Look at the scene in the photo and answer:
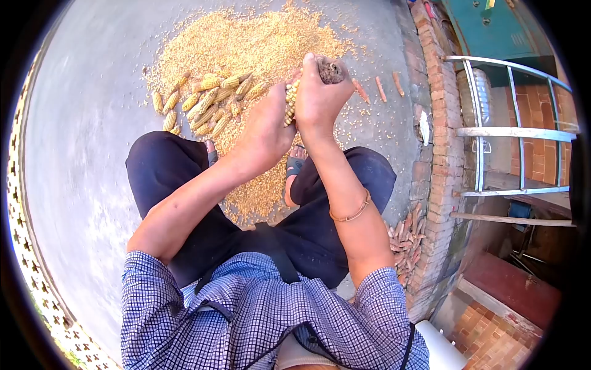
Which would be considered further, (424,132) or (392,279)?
(424,132)

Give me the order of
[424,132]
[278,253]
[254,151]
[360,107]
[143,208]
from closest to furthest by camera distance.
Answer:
[254,151], [143,208], [278,253], [360,107], [424,132]

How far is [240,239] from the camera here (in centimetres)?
40.6

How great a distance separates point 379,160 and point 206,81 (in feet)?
2.133

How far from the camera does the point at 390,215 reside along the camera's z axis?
902mm

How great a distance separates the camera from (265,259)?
0.350 meters

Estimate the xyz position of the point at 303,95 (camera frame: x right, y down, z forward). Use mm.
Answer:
(9, -103, 209)

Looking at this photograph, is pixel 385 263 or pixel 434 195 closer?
pixel 385 263

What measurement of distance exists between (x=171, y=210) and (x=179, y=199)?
2.1 cm

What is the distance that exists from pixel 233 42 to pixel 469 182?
5.089 ft

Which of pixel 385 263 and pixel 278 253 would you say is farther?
pixel 278 253

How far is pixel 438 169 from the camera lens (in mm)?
857

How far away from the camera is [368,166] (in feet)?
1.007

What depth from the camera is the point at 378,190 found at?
30.9 cm

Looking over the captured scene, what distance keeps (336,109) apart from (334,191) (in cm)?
11.4

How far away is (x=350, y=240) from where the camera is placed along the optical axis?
28.9 centimetres

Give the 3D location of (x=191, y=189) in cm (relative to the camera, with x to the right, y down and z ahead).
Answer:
(-13.4, 0.8, 21.6)

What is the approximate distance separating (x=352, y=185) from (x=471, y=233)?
4.957 feet

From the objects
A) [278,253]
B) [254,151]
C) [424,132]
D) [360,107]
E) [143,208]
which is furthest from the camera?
[424,132]

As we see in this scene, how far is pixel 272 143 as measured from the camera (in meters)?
0.222

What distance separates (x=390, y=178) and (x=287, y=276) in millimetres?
267

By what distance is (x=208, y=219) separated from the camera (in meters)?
0.319

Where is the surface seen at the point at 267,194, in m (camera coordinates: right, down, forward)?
(-0.116, 0.047, 0.758)
